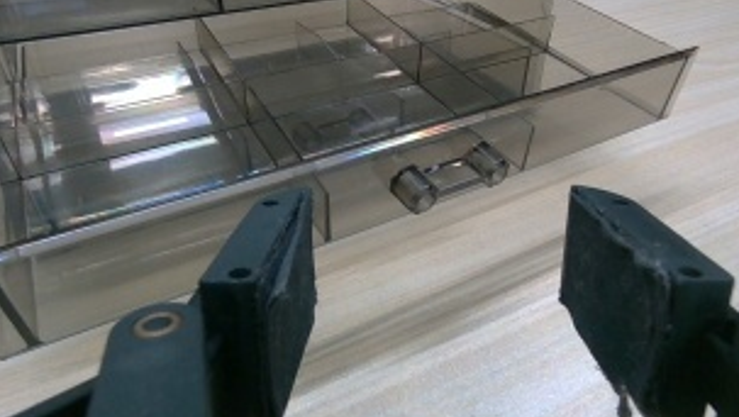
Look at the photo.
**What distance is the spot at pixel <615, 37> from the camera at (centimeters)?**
Roughly 19.8 centimetres

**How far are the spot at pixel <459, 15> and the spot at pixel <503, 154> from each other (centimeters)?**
Roughly 14.6 centimetres

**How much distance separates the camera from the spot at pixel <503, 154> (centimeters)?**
Roughly 15.9 centimetres

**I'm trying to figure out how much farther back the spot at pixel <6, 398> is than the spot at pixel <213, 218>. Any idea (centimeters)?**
Roughly 4.0 centimetres

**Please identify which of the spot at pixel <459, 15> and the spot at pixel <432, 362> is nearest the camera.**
The spot at pixel <432, 362>

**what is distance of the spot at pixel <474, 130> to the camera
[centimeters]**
Roughly 14.7 centimetres

